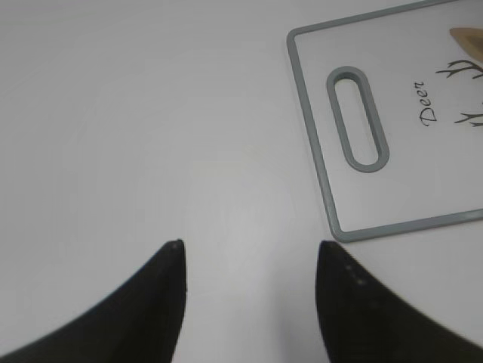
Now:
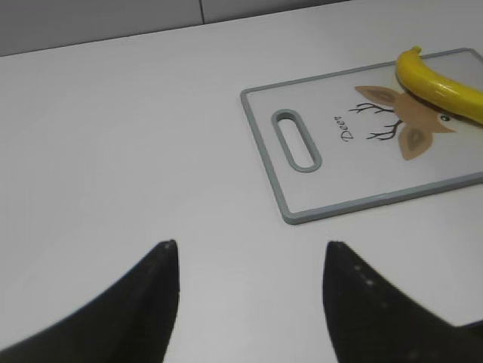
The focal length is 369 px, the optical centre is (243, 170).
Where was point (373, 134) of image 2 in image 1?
[464, 116]
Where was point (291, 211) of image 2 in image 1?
[343, 229]
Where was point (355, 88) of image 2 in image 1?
[450, 31]
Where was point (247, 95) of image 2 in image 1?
[297, 39]
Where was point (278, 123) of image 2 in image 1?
[335, 88]
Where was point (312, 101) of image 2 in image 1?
[386, 53]
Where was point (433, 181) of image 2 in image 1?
out of view
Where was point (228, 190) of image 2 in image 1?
[266, 188]
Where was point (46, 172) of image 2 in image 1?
[56, 147]
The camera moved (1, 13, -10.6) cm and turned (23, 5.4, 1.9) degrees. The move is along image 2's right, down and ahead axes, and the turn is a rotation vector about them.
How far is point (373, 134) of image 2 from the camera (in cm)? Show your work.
Same point in image 1: (464, 116)
Lens distortion: small
Corrected for the turn = (464, 116) rotated by (-23, -5.4, -1.9) degrees = (423, 259)
Shift in y = 259 - 134 = 125 px
Pixels from centre = 259 - 170 = 89 px
Depth = (focal length * move down - pixels from centre * move ahead) / shift = (369 * 13 - 89 * (-10.6)) / 125 = (4797 - (-943.4)) / 125 = 5740.4 / 125 = 45.9 cm
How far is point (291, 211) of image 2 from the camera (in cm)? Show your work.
Same point in image 1: (343, 229)
Lens distortion: small
Corrected for the turn = (343, 229) rotated by (-23, -5.4, -1.9) degrees = (324, 394)
Shift in y = 394 - 211 = 183 px
Pixels from centre = 394 - 170 = 224 px
Depth = (focal length * move down - pixels from centre * move ahead) / shift = (369 * 13 - 224 * (-10.6)) / 183 = (4797 - (-2374.4)) / 183 = 7171.4 / 183 = 39.2 cm
